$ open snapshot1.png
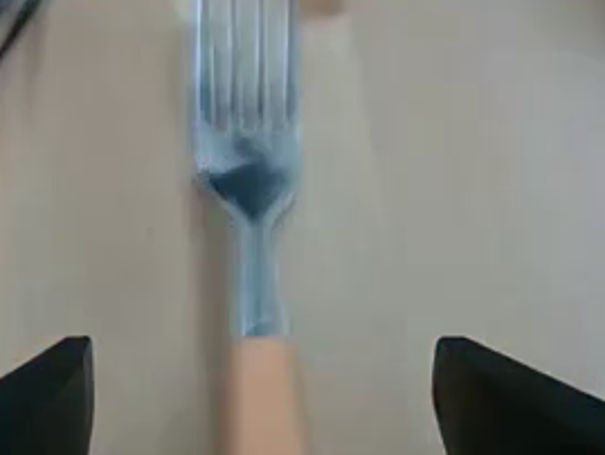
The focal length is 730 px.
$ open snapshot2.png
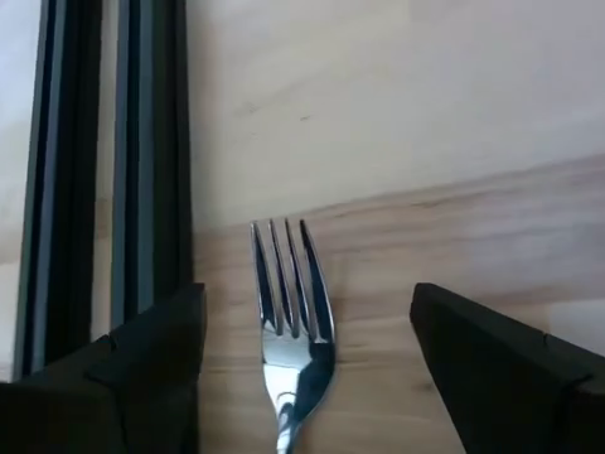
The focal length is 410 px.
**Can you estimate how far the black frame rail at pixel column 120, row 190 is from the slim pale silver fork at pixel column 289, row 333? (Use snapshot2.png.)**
~3.1 inches

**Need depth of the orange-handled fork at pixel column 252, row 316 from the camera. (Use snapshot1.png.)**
6.0 inches or so.

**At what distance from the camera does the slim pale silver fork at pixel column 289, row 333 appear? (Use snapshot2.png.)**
That's 4.8 inches.

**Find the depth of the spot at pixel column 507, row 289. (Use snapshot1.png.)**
Somewhere near 6.6 inches.

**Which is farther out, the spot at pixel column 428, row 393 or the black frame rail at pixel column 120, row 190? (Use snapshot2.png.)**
I think the black frame rail at pixel column 120, row 190.

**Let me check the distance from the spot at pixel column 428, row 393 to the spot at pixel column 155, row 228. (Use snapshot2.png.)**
The distance is about 3.8 inches.

